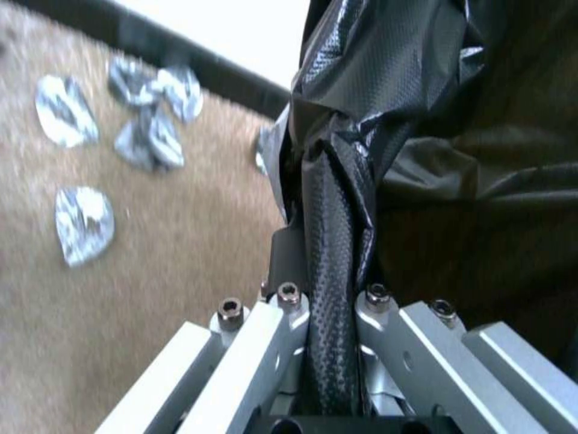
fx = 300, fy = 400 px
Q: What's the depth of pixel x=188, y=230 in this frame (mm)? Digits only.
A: 336
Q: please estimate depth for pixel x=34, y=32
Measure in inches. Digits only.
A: 12.1
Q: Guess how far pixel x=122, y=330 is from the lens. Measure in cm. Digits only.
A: 27.4
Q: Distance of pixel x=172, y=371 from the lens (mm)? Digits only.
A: 77
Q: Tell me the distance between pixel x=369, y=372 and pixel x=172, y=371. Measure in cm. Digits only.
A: 6.4
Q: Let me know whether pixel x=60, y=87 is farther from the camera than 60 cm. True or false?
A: false
